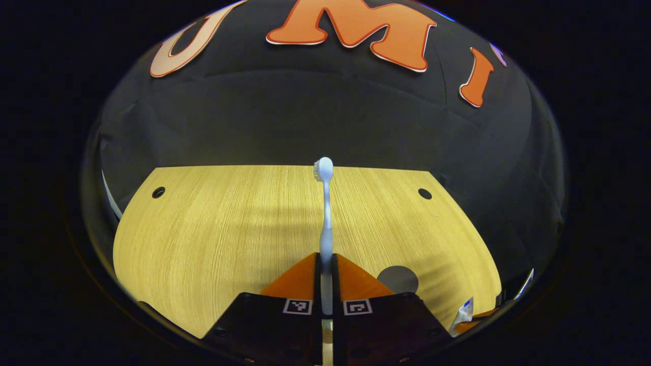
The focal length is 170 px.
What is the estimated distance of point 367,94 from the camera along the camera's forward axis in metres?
0.375

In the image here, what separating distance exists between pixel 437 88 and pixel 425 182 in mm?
428

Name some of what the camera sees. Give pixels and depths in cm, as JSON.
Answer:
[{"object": "toothbrush", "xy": [326, 241], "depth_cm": 14.5}]

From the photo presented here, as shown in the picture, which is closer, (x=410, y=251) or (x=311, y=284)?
(x=311, y=284)

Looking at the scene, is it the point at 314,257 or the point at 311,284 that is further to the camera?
the point at 314,257

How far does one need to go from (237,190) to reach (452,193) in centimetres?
101.3

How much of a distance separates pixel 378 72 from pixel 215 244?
62.6 cm

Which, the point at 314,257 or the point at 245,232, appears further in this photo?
the point at 245,232

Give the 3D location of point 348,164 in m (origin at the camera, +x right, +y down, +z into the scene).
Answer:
(0.087, -0.083, 0.568)

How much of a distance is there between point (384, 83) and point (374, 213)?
418 millimetres

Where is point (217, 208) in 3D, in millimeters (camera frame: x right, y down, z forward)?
(-282, 68, 360)

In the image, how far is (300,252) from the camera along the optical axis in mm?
313

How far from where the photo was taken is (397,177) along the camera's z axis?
0.581 meters

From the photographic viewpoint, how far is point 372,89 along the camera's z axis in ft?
1.189

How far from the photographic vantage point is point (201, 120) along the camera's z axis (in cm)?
34.0

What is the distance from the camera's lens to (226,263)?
0.252 m

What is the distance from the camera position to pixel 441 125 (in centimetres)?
45.6

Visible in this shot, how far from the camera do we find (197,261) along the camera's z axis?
23.2 centimetres
